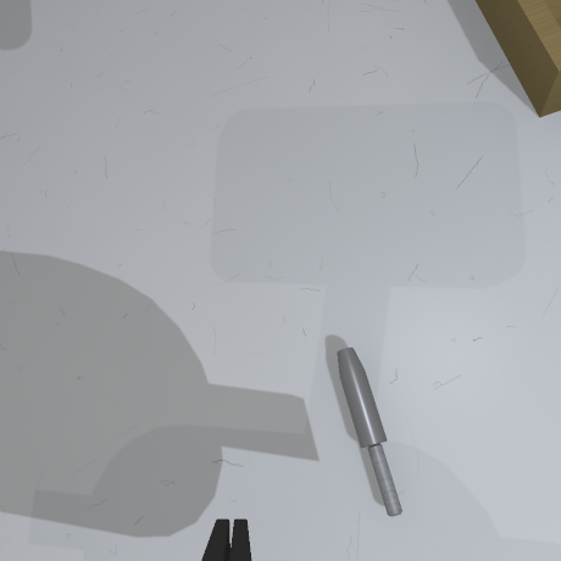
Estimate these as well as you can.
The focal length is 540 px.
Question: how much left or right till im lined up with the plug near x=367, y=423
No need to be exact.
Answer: Right: 0.03 m.

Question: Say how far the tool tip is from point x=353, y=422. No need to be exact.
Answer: Approximately 0.05 m.

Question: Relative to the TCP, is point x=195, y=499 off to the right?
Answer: No.

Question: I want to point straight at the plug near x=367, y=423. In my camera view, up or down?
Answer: Up.

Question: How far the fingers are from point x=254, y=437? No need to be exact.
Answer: Approximately 0.04 m.

